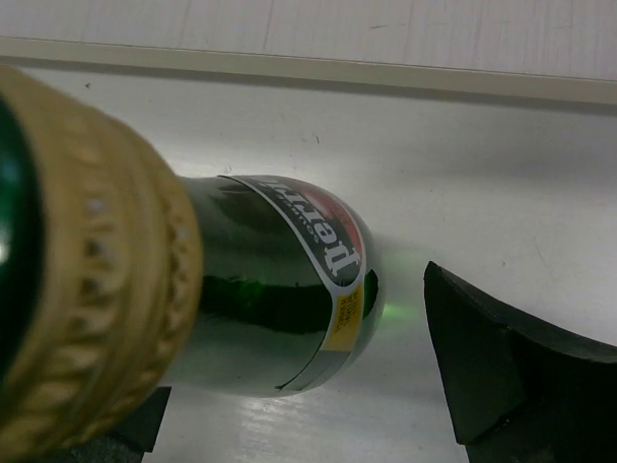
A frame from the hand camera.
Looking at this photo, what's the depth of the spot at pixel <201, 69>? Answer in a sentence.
The estimated depth of the spot at pixel <201, 69> from the camera is 6.8 inches.
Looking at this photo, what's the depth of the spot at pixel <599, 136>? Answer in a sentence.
The estimated depth of the spot at pixel <599, 136> from the camera is 7.5 inches.
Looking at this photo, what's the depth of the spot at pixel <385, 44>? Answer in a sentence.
The estimated depth of the spot at pixel <385, 44> from the camera is 5.8 inches.
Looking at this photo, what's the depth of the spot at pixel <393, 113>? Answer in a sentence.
The estimated depth of the spot at pixel <393, 113> from the camera is 8.2 inches.
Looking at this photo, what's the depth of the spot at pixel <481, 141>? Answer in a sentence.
The estimated depth of the spot at pixel <481, 141> from the camera is 7.9 inches.
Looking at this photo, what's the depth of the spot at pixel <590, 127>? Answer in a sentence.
The estimated depth of the spot at pixel <590, 127> from the camera is 7.6 inches.
